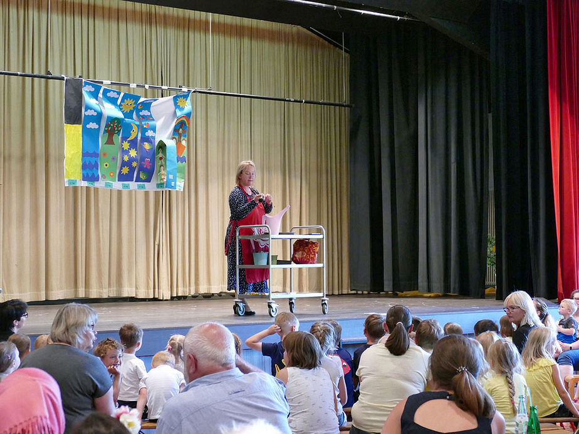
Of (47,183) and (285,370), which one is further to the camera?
(47,183)

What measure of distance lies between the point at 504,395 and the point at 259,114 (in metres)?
6.66

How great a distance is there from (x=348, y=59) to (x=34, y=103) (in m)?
4.45

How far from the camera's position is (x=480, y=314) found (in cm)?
604

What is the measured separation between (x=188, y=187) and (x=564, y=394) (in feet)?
19.2

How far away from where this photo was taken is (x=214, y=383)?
1896mm

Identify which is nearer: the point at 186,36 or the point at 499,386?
the point at 499,386

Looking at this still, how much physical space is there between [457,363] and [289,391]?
0.94 metres

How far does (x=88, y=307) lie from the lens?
2.62 meters

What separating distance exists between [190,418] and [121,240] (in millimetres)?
6375

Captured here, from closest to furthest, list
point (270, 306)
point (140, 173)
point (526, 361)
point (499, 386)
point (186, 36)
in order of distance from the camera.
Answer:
point (499, 386) → point (526, 361) → point (270, 306) → point (140, 173) → point (186, 36)

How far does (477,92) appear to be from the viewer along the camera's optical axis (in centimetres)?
788

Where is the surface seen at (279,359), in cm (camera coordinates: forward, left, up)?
(362, 5, -79)

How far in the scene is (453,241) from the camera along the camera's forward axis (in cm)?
790

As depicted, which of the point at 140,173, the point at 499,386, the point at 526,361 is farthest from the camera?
the point at 140,173

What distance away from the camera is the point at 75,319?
2.50 meters

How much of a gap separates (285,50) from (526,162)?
3760mm

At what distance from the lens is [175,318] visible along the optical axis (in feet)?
18.3

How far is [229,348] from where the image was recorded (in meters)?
1.96

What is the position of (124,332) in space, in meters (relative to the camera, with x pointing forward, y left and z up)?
(3.56, 0.90, -0.63)

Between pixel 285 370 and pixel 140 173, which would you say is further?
pixel 140 173

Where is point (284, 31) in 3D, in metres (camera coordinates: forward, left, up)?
(9.12, 0.07, 2.60)

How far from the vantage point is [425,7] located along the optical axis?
7.15 meters
